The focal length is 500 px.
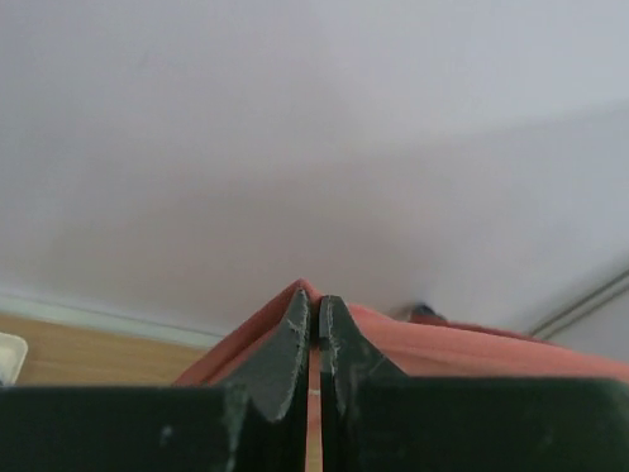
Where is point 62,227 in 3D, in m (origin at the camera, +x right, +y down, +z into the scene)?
(-0.281, -0.010, 0.562)

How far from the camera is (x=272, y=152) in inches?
20.82

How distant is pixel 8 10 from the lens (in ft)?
1.278

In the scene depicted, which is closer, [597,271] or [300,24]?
[300,24]

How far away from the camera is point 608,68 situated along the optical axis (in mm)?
513

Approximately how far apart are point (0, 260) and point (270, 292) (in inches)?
13.10

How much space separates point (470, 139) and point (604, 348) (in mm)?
516

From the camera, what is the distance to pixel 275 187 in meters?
0.566

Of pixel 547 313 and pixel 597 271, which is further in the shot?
pixel 547 313

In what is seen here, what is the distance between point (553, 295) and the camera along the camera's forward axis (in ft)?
2.771

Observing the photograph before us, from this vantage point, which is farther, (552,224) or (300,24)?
(552,224)

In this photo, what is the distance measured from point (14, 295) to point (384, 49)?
0.533 metres

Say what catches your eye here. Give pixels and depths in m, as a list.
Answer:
- wall (304, 87): 0.477 m

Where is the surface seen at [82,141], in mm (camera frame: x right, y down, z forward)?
(-223, -91, 484)

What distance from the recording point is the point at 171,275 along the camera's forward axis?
65.0 centimetres

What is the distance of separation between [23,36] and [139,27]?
91 millimetres

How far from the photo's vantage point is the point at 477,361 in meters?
0.225

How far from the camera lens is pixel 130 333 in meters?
0.695
